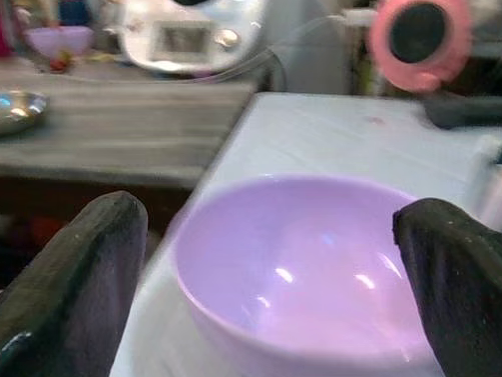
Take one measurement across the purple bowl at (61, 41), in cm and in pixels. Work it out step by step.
Physical span ≈ 13.6 cm
Endpoints: (30, 44), (92, 40)
Span in pixels = √((92 − 30)² + (44 − 40)²) = 62 px
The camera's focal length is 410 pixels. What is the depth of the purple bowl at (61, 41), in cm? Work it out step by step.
Distance = focal length × physical span / span in pixels = 410 × 13.6 / 62 = 89.9 cm
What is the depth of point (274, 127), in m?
0.544
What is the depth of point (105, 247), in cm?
7.5
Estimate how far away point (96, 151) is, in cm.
46.9
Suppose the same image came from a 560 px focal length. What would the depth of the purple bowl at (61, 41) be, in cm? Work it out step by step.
Distance = focal length × physical span / span in pixels = 560 × 13.6 / 62 = 122.8 cm
